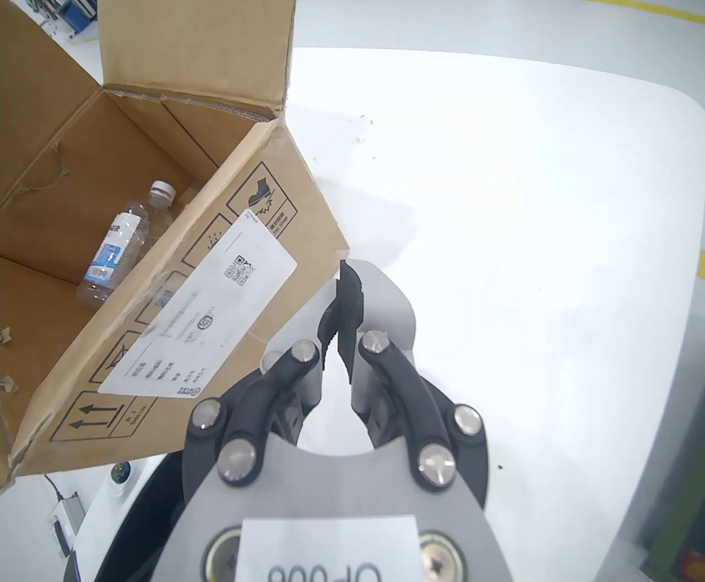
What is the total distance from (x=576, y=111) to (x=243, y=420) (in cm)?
41.3

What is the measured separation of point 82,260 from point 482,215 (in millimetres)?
440

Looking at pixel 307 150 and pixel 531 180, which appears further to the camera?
pixel 307 150

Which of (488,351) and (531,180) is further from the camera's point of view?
(531,180)

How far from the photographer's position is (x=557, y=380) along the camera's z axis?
0.192 meters

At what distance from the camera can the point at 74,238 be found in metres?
0.276

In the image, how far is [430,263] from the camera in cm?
25.6

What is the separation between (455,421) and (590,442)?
0.194 meters

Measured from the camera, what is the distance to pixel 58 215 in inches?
10.11

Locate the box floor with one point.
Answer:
(33,287)

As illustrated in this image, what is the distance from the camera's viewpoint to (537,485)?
6.76 inches

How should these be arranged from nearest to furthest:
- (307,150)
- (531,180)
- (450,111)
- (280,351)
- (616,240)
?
(280,351) → (616,240) → (531,180) → (450,111) → (307,150)

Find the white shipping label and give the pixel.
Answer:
[204,325]

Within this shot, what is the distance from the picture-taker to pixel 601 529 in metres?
0.150

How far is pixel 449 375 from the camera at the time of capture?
0.216m

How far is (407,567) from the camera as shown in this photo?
0.138 ft

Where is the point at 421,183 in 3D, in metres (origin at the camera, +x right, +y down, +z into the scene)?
(0.087, -0.109, 0.292)

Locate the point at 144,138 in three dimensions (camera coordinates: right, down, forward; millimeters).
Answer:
(-236, -169, 301)

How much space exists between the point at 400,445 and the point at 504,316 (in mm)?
200
